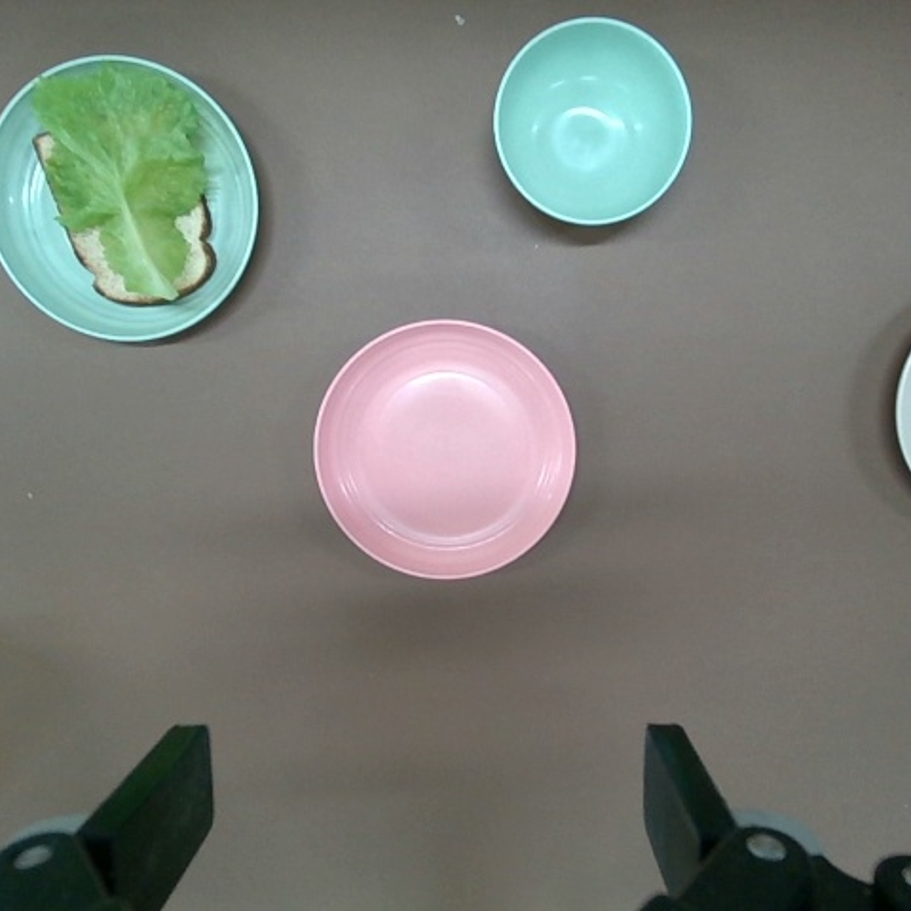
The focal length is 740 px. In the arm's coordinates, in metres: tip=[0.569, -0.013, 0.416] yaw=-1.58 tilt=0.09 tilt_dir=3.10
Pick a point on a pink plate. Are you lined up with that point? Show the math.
Pink plate: at (443, 431)
Where the gripper would land: (465, 450)
Error right in the picture ≈ -0.017 m
Error up in the picture ≈ 0.016 m
Picture right, in the arm's axes = (cos(yaw), sin(yaw)) = (cos(-1.58), sin(-1.58)) = (-0.009, -1.000)
Picture up, in the arm's axes = (-sin(yaw), cos(yaw)) = (1.000, -0.009)
Move = error right × picture right + error up × picture up = -0.017 × (-0.009, -1.000) + 0.016 × (1.000, -0.009) = (0.016, 0.017) m
New position = tip + move = (0.569, -0.013) + (0.016, 0.017) = (0.585, 0.004) m
Length of the move = √(0.016² + 0.017²) = 0.023 m
Lined up (within 0.02 m)? 0.023 ≥ 0.02, so no
